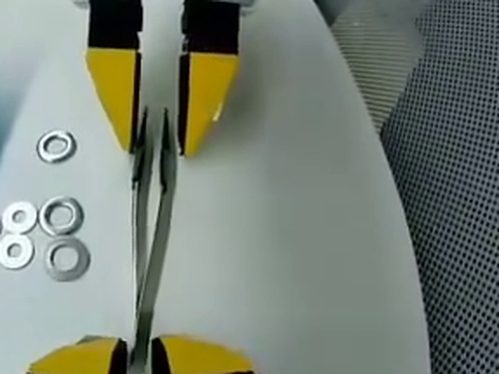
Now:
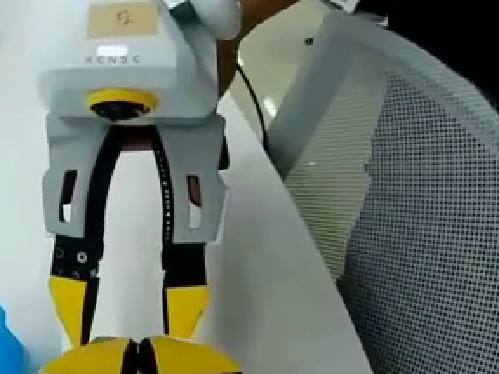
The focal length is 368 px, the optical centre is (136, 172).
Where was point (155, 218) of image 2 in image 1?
[174, 9]
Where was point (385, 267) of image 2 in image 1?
[428, 125]
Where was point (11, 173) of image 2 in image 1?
out of view
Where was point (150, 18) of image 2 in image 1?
out of view
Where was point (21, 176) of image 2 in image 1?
out of view
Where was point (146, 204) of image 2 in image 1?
out of view
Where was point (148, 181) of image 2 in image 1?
out of view
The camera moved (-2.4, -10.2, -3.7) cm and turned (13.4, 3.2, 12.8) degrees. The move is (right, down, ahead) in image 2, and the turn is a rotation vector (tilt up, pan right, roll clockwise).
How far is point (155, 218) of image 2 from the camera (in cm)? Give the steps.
Match in image 1: (174, 9)
Lens distortion: too large to triangulate
Depth ≈ 31.7 cm
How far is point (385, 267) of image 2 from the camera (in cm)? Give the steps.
Match in image 1: (428, 125)
Lens distortion: too large to triangulate
Depth ≈ 23.8 cm
